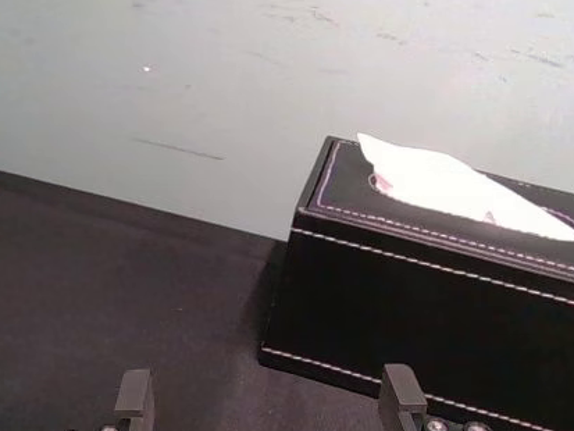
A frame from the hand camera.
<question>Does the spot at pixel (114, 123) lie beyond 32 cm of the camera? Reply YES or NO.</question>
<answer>YES</answer>
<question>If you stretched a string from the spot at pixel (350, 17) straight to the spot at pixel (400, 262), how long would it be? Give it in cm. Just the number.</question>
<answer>41.3</answer>
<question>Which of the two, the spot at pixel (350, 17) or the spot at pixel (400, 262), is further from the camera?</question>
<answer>spot at pixel (350, 17)</answer>
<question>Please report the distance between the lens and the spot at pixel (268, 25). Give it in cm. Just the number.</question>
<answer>61.5</answer>
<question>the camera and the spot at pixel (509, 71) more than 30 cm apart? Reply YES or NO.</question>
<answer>YES</answer>
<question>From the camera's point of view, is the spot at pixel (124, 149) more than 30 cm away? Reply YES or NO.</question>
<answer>YES</answer>
